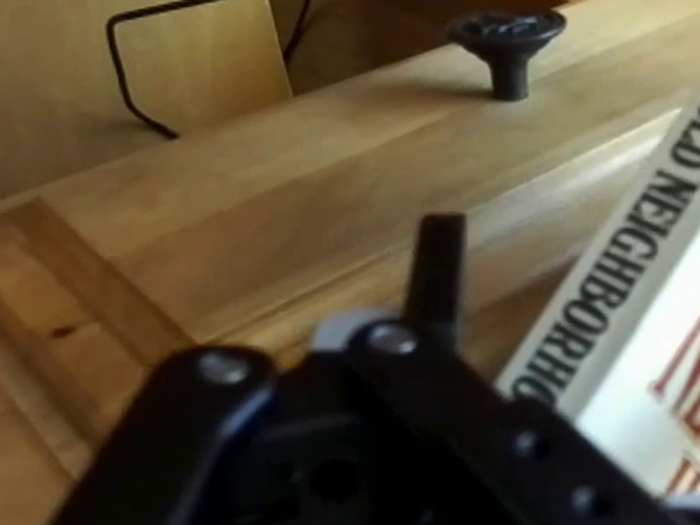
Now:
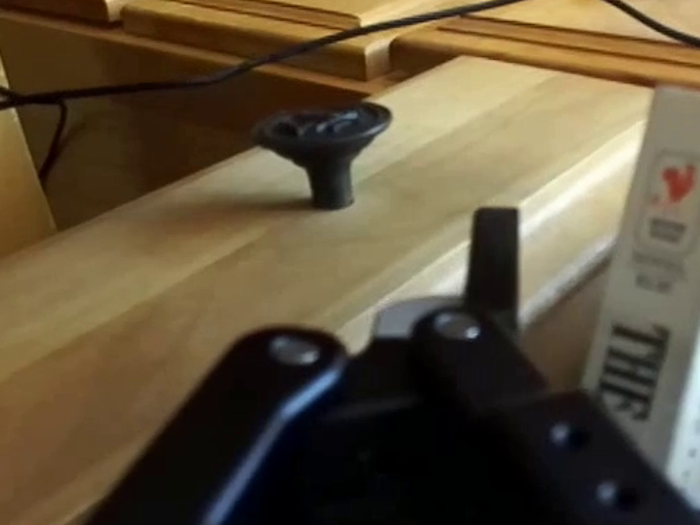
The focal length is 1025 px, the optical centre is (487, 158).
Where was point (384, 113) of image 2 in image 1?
[560, 20]
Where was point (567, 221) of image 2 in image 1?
out of view
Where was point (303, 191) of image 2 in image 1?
[486, 83]
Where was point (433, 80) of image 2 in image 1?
out of view
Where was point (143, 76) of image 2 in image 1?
out of view
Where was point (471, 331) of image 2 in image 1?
on the gripper
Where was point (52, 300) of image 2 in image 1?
[275, 151]
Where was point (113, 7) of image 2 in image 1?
out of view
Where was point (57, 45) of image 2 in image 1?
out of view
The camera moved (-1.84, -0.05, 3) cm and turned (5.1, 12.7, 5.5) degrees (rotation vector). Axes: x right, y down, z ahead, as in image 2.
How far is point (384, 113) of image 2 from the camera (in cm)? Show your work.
Match in image 1: (560, 20)
Lens distortion: small
With the camera's turn undone = (560, 20) rotated by (-5.1, -12.7, -5.5) degrees = (323, 116)
Shift in x = 323 - 384 = -61 px
Pixels from centre = 323 - 487 = -164 px
Depth = (focal length * move right - pixels from centre * move ahead) / shift = (1025 * (-1.84) - (-164) * 3) / (-61) = (-1886 - (-492)) / (-61) = -1394 / (-61) = 22.9 cm
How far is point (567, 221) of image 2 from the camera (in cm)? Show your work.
Match in image 1: out of view, so can't triangulate
Depth ≈ 22.3 cm
